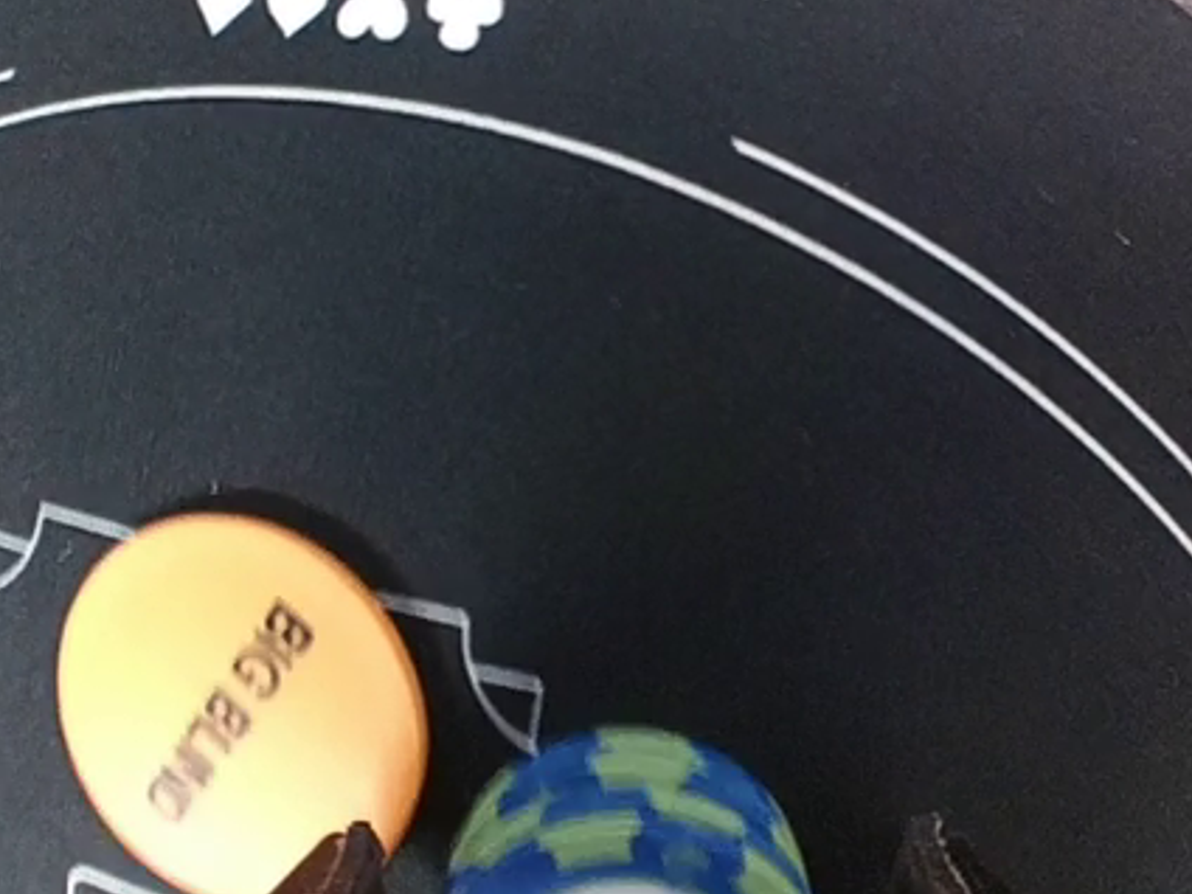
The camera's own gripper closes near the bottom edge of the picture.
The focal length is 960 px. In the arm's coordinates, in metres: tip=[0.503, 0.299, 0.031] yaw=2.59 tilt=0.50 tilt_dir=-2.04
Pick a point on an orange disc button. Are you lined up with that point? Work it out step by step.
Orange disc button: at (243, 709)
Where the gripper would land: (641, 884)
Offset right in the image ≈ -0.045 m
Offset up in the image ≈ 0.017 m
Image right, in the arm's axes = (cos(yaw), sin(yaw)) = (cos(2.59), sin(2.59)) = (-0.852, 0.524)
Image up, in the arm's axes = (-sin(yaw), cos(yaw)) = (-0.524, -0.852)
Move = offset right × image right + offset up × image up = -0.045 × (-0.852, 0.524) + 0.017 × (-0.524, -0.852) = (0.029, -0.038) m
Goal = tip + move = (0.503, 0.299) + (0.029, -0.038) = (0.532, 0.261) m
Length of the move = √(0.029² + (-0.038)²) = 0.048 m
Lined up (within 0.02 m)? 0.048 ≥ 0.02, so no
